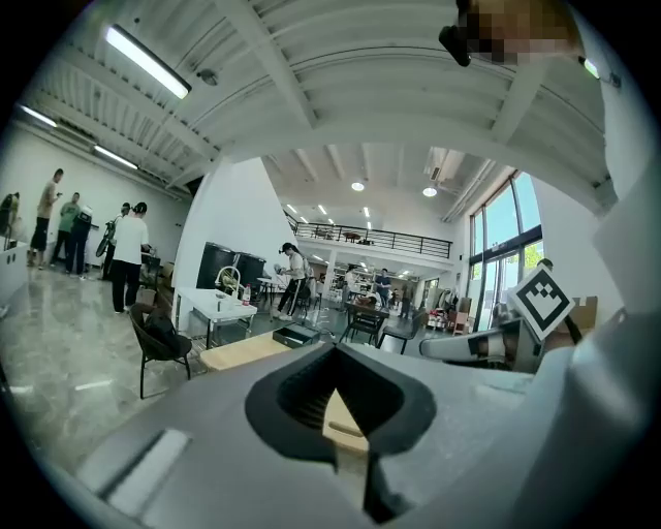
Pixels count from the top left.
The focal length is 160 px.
The distance from the spot at 452,324 to the box at 295,336 is 5.22 m.
Along the camera's viewing axis, the box at 295,336 is 1.00 m out.
The range from the camera to the spot at 280,175 is 7.60 m.
In this photo, of the spot at 246,219 and the spot at 452,324, the one closer to the camera is the spot at 246,219.
